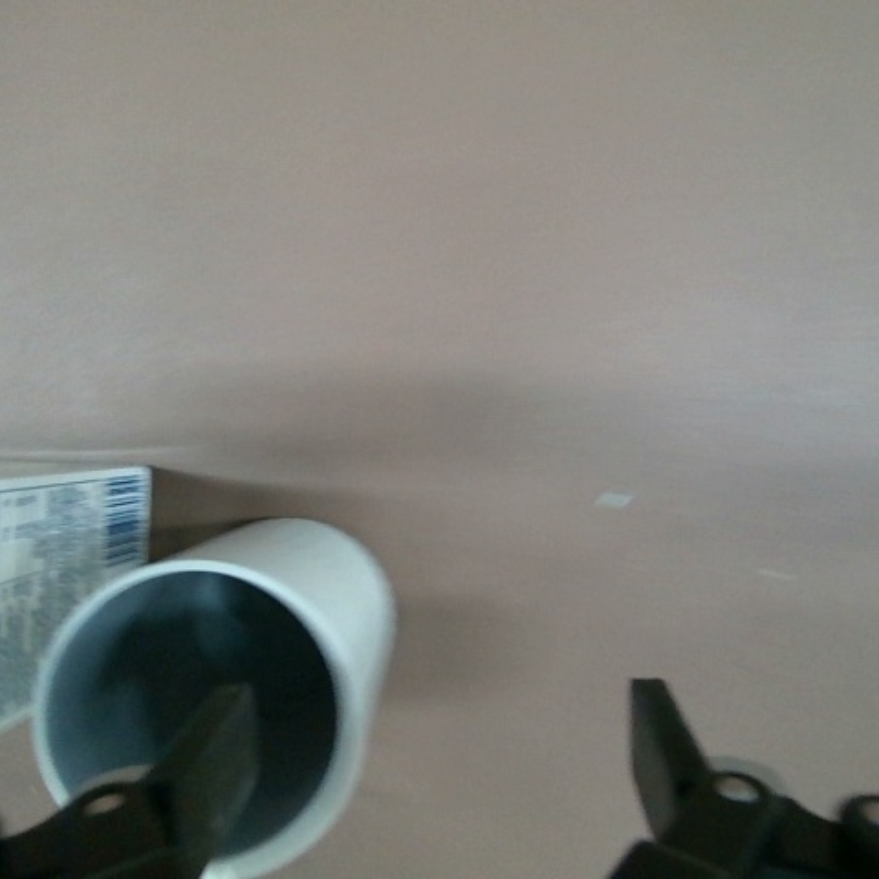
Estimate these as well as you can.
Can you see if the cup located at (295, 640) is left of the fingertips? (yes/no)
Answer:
yes
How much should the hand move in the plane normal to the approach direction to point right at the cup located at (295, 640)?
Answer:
left by 5.9 cm, then down by 2.2 cm
